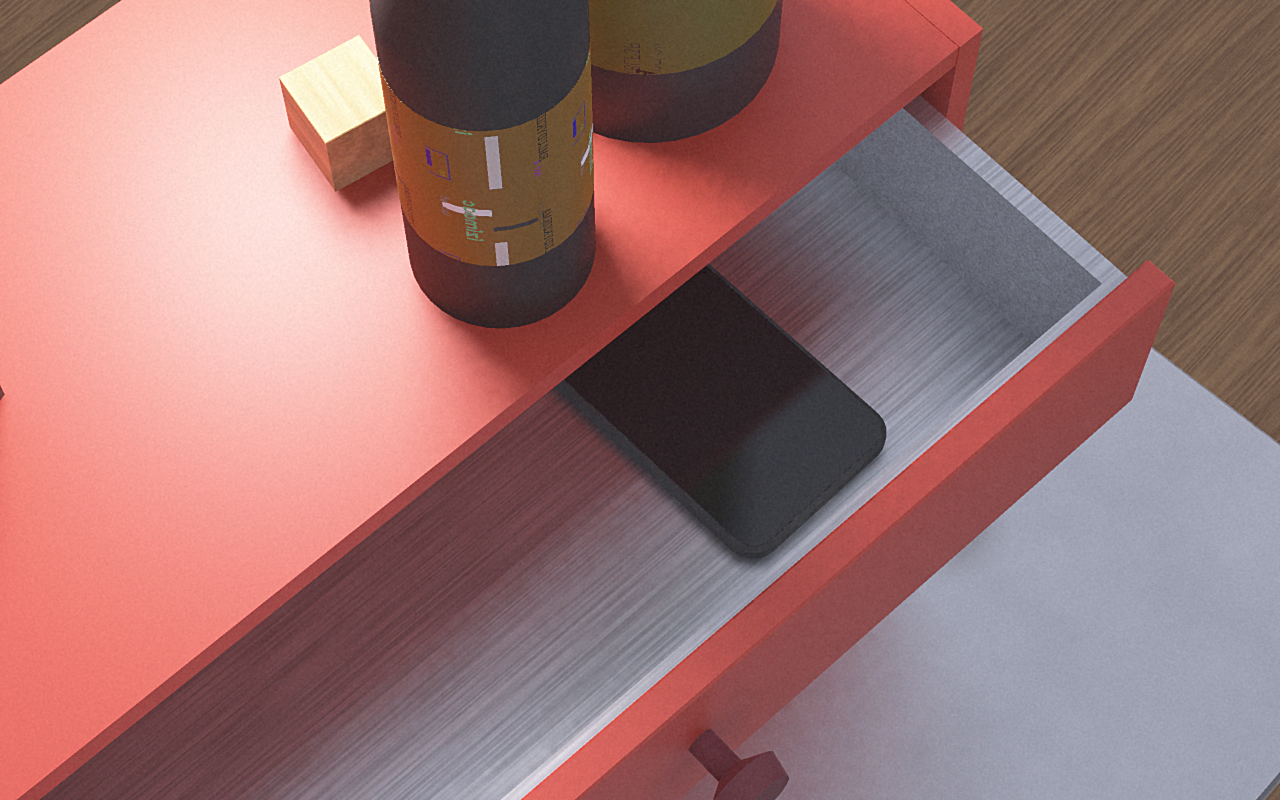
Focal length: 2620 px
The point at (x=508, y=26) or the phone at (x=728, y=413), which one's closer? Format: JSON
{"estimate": "point at (x=508, y=26)"}
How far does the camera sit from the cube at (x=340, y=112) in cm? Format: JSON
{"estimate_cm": 82.6}
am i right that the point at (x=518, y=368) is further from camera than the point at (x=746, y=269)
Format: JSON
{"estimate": false}
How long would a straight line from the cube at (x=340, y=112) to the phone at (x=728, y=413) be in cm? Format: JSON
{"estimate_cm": 17.9}
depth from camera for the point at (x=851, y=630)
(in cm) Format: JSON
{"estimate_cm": 86.5}
